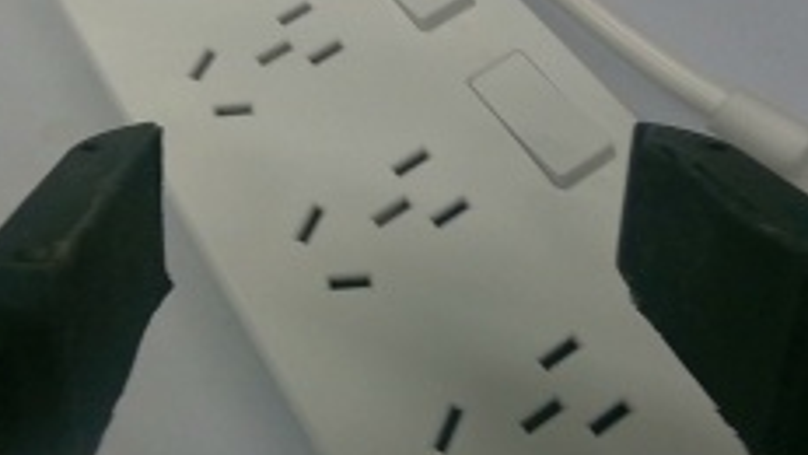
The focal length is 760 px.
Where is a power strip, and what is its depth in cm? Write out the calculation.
Location: (400, 134)
Endpoints: (258, 344), (629, 112)
Span in pixels = √((629 − 258)² + (344 − 112)²) = 438 px
Real span ≈ 8.6 cm
Depth = focal length × real span ÷ span in pixels = 760 × 8.6 ÷ 438 = 14.9 cm
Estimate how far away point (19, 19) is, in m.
0.208
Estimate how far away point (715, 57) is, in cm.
18.6
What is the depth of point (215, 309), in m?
0.166
